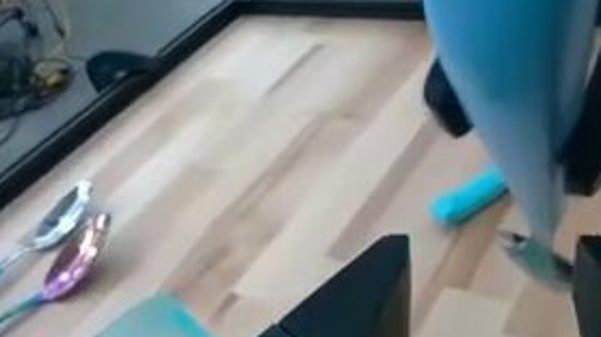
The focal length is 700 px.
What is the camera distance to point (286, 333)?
7.4 cm

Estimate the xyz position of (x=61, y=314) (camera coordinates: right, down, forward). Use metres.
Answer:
(-0.152, 0.095, 0.497)

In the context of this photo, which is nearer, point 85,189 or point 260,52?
point 85,189

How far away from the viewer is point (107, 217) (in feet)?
1.733

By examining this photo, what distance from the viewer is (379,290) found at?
0.084 meters

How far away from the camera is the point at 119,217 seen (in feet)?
1.847

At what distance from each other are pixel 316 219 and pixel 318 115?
0.413 ft

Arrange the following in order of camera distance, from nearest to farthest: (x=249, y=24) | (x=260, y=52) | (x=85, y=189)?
(x=85, y=189) < (x=260, y=52) < (x=249, y=24)

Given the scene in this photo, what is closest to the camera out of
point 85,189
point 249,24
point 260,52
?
point 85,189

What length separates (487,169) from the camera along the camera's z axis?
0.451 metres

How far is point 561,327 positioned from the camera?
340 millimetres

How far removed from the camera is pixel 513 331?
349mm

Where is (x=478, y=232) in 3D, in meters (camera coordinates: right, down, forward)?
(0.108, 0.039, 0.412)

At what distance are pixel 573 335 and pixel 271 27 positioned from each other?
0.492 meters

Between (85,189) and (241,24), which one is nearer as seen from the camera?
(85,189)

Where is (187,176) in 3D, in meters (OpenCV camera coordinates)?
(-0.085, 0.005, 0.573)

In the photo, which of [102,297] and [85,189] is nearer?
[102,297]

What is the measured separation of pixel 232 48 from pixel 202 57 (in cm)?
3.2

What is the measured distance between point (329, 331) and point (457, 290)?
32.6 centimetres

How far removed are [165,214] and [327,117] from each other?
0.469 ft

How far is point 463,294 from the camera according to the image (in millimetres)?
380

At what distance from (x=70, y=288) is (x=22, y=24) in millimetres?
3279

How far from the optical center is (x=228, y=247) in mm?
488
